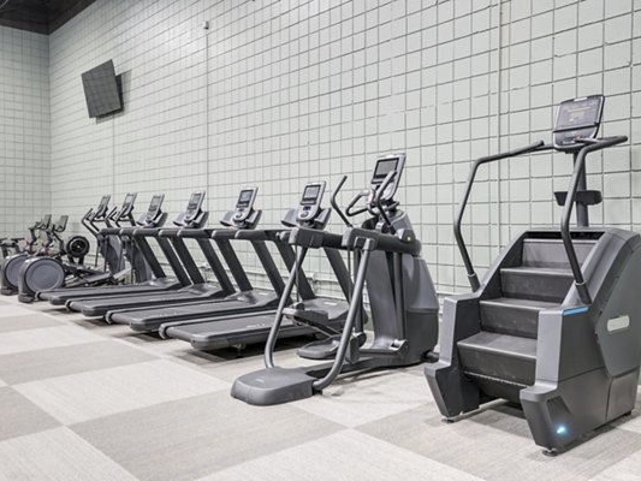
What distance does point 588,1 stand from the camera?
3574 mm

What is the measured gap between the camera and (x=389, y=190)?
3.61m

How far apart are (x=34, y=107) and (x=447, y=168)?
32.3ft

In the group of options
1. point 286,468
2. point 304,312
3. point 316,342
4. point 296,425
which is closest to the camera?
point 286,468

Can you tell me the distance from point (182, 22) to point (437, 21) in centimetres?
432

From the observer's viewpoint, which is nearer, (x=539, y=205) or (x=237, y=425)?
(x=237, y=425)

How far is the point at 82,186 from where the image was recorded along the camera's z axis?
1040cm

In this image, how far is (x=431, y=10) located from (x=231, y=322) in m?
2.88

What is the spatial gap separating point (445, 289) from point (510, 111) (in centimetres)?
139

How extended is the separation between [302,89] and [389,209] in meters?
2.56

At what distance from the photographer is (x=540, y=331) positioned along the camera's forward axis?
7.81 feet

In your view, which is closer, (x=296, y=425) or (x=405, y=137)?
(x=296, y=425)

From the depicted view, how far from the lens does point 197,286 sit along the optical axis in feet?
20.3

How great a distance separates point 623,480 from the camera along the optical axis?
82.0 inches

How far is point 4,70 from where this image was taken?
11114 millimetres

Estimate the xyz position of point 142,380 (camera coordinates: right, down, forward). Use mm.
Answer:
(-1065, 838, 3465)

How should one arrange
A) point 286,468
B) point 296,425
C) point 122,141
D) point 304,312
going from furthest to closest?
point 122,141, point 304,312, point 296,425, point 286,468

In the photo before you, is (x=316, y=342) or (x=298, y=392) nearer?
(x=298, y=392)

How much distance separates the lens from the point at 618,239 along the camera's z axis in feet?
8.56

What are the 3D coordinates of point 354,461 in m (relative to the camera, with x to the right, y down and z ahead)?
(0.13, 0.86, 2.26)

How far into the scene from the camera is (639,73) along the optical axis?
3346mm

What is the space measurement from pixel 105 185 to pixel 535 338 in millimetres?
8461

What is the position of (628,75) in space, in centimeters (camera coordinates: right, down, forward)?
(180, -97, 339)
